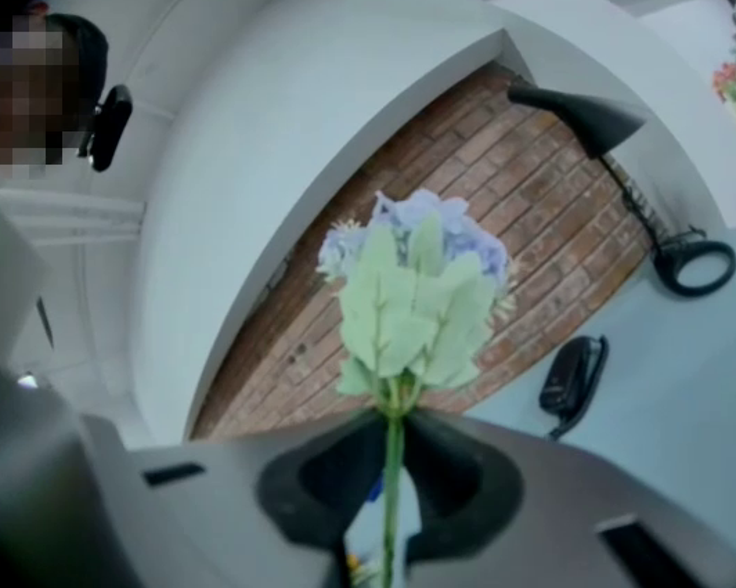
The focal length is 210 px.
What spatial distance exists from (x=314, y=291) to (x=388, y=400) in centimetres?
56.1

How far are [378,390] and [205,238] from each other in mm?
857

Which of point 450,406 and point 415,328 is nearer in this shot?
point 415,328

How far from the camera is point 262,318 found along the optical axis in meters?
0.741

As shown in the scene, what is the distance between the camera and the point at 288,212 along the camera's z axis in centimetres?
48.3

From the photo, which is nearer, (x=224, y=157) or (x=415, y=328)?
(x=415, y=328)

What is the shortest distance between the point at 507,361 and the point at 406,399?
18.04 inches

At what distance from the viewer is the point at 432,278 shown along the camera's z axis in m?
0.104

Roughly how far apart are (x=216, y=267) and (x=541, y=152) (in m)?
1.002

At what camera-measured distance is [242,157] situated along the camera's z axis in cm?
56.6

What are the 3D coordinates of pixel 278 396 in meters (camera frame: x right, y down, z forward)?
(-0.360, 0.398, 0.746)

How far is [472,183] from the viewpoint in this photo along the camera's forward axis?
0.431m

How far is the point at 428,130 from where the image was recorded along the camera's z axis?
1.516 feet

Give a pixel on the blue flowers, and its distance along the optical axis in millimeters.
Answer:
(414, 282), 105 millimeters

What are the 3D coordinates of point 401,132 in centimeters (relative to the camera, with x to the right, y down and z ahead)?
(8.2, -45.1, 49.0)

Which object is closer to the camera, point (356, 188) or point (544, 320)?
point (544, 320)

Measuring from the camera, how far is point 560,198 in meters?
0.343

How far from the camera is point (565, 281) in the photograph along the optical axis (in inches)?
13.92
